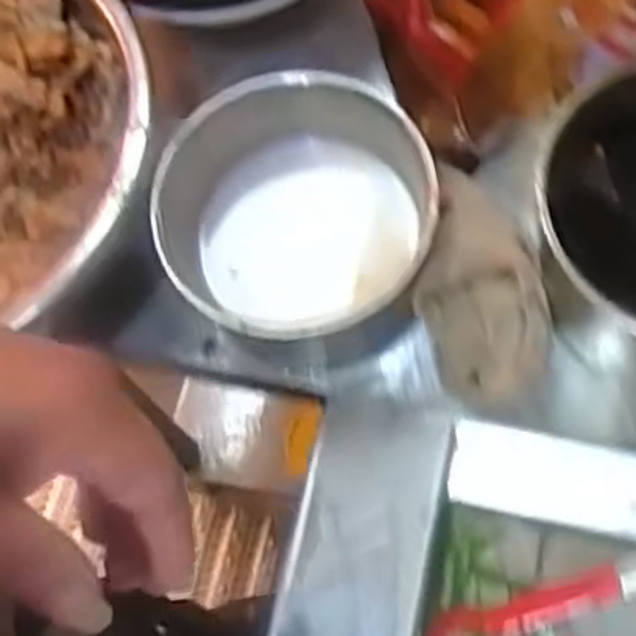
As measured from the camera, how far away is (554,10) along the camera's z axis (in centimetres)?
48.0

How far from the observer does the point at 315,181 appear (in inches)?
21.69

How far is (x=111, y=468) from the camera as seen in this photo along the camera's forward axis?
33.5 cm

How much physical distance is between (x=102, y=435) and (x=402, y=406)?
228 millimetres

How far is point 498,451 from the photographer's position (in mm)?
522

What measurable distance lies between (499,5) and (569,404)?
0.714 ft

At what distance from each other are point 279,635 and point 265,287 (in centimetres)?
19.0

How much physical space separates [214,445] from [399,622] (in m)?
0.650

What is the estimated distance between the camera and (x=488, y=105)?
536 mm

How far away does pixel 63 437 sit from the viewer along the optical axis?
0.328m

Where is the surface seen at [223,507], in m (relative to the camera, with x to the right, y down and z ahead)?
(-0.115, 0.230, 1.270)

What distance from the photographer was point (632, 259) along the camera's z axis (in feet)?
1.640

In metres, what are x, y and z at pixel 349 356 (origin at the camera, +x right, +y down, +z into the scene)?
(0.018, 0.020, 0.548)

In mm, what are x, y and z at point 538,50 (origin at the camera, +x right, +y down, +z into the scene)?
(115, -139, 498)

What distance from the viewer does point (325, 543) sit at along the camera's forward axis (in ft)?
1.679

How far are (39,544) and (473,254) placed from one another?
0.894ft

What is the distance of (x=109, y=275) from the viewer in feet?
1.819

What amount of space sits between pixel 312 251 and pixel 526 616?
0.737 ft
